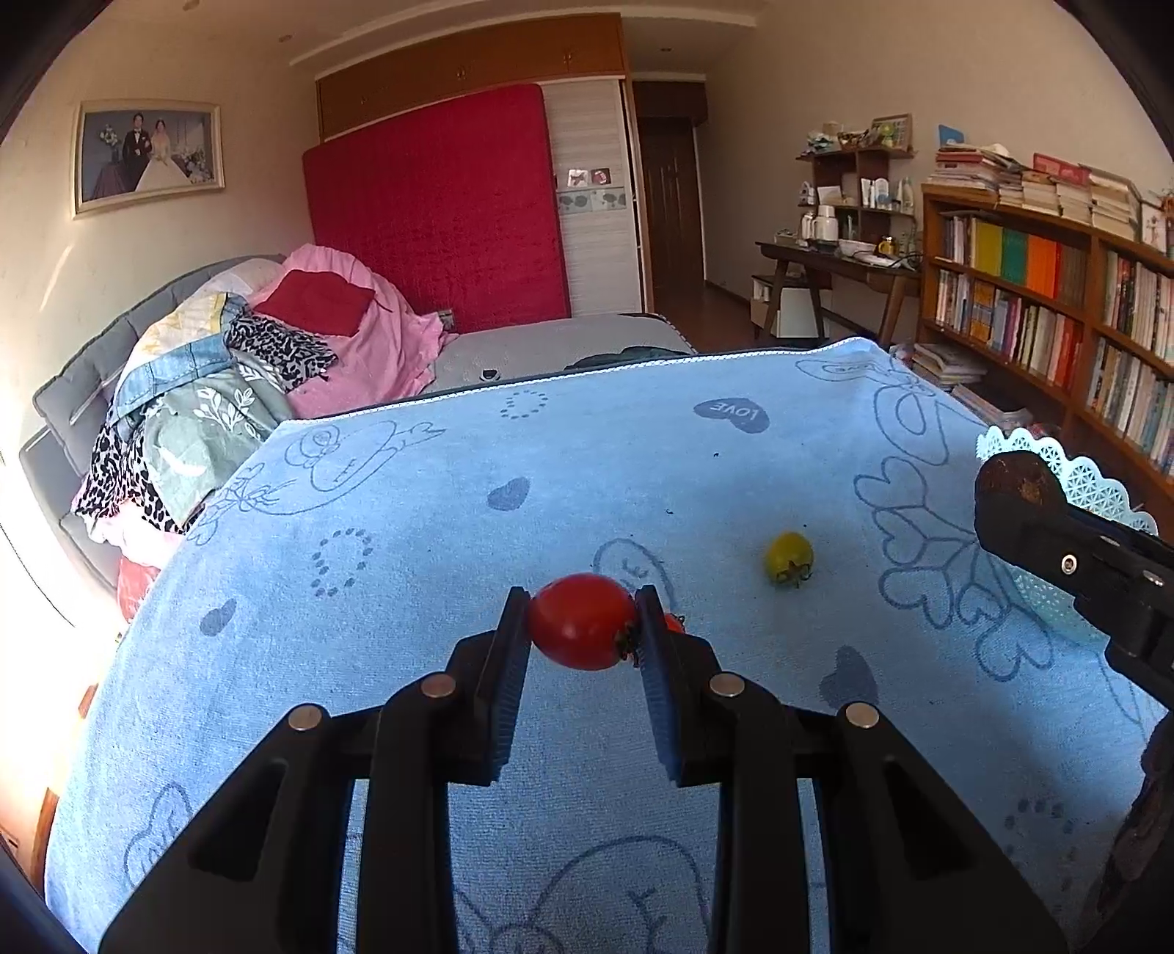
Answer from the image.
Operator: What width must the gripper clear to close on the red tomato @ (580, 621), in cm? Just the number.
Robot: 2.6
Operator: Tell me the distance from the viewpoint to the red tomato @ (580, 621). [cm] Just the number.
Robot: 10.6
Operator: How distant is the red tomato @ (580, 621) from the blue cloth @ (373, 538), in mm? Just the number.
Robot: 235
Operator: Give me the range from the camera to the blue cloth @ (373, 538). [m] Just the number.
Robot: 0.291
